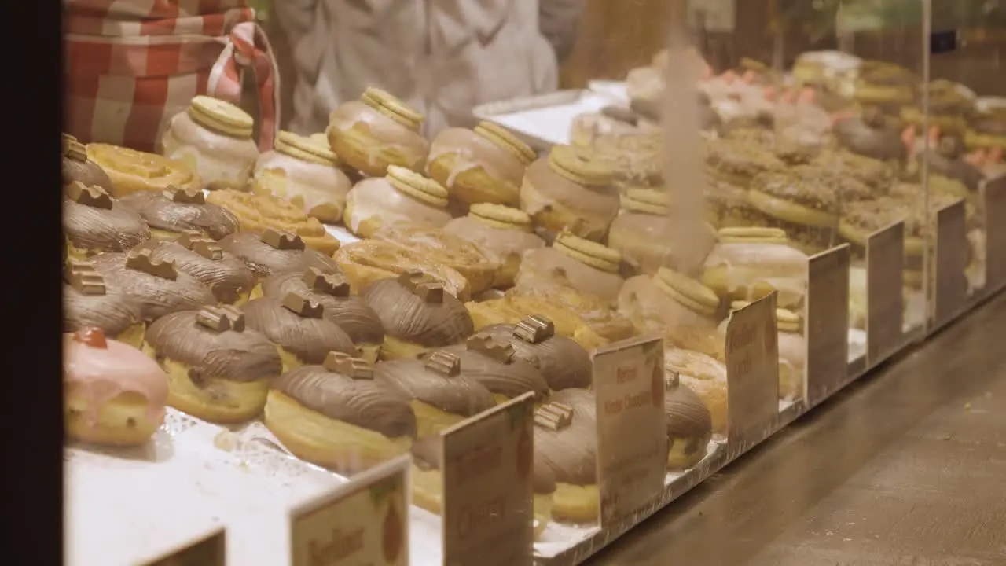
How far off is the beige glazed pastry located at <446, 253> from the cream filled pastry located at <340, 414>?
approx. 0.26 m
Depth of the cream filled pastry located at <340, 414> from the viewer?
approx. 1.17 m
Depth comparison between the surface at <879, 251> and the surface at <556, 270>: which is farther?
the surface at <879, 251>
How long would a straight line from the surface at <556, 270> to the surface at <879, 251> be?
approx. 0.46 m
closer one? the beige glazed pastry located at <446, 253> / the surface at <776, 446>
the beige glazed pastry located at <446, 253>
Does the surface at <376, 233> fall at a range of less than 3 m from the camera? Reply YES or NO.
YES
